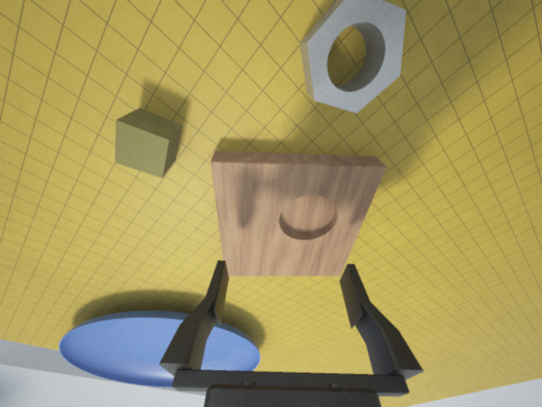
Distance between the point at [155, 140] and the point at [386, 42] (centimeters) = 11
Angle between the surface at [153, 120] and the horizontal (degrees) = 90
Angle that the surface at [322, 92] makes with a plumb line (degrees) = 90
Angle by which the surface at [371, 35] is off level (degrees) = 90
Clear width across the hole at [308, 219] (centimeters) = 4
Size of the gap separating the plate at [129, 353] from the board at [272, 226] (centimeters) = 8
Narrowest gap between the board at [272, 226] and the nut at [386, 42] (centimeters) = 3
